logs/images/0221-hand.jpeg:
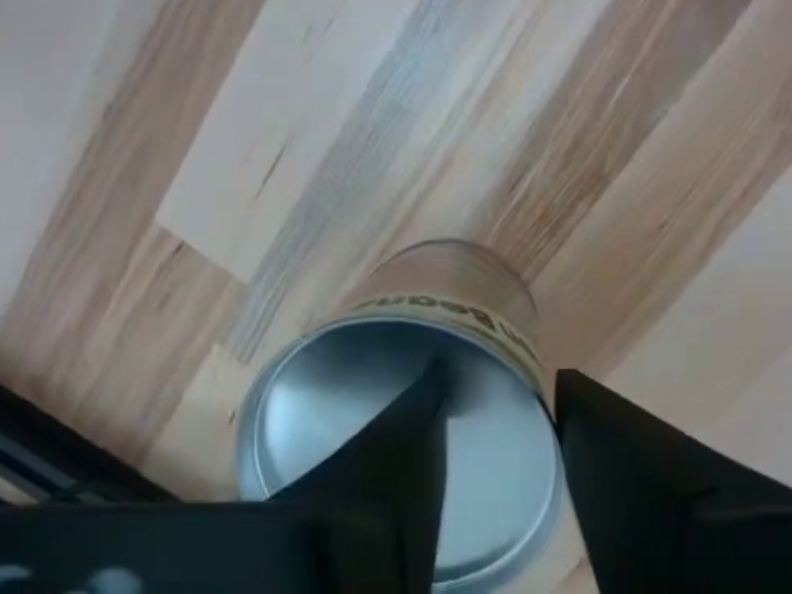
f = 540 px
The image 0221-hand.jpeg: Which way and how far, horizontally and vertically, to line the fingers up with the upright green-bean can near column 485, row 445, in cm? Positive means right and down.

[-0.4, +0.7]

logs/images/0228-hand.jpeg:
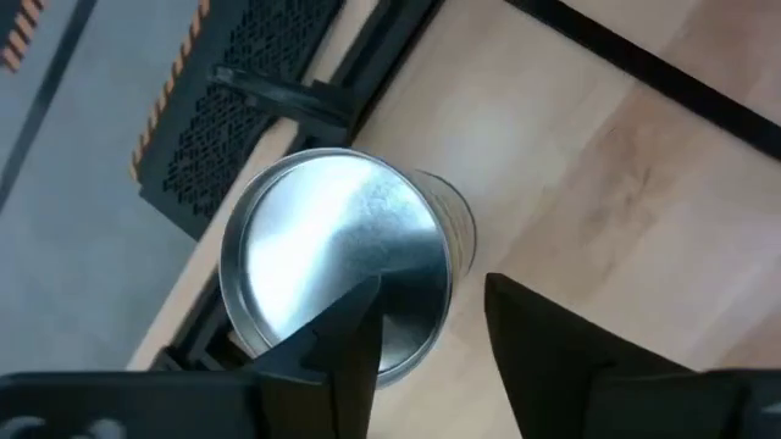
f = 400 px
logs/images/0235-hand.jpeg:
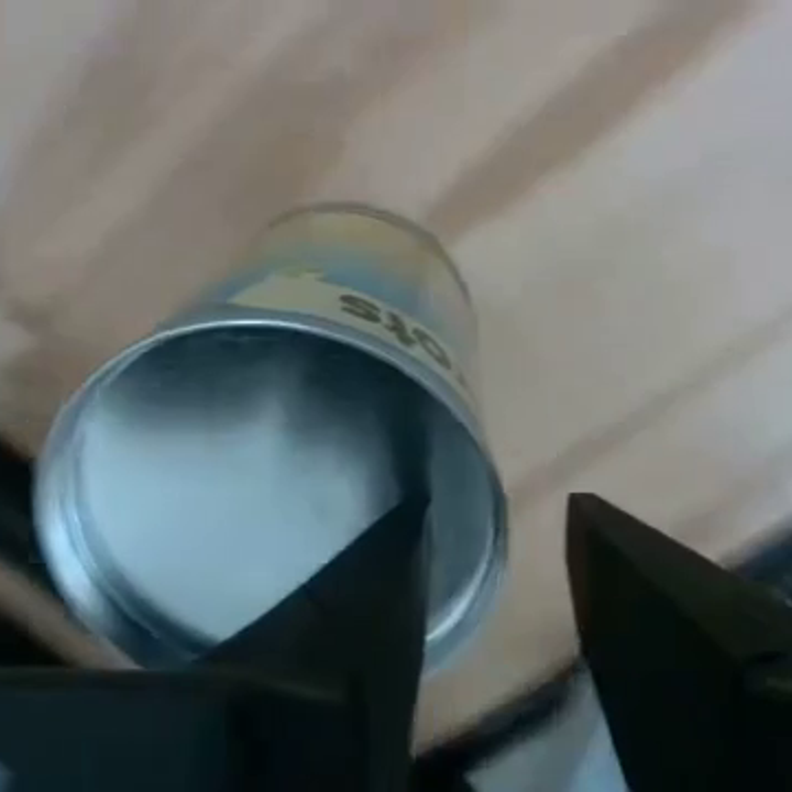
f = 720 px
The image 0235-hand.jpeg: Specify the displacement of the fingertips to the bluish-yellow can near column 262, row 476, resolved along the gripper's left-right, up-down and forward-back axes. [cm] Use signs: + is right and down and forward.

[-3.6, -0.5, +0.8]

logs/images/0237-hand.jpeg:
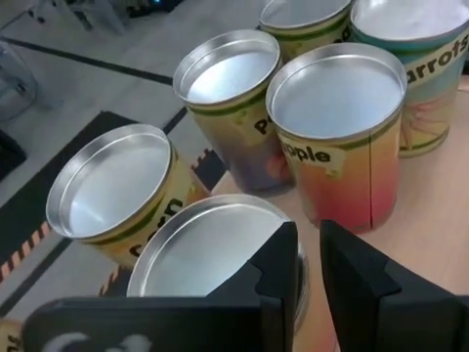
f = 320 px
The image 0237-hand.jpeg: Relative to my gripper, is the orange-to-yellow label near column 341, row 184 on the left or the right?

right

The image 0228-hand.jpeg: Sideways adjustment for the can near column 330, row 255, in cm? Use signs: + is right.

-2.9

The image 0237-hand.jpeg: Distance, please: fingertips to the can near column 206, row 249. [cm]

4.7

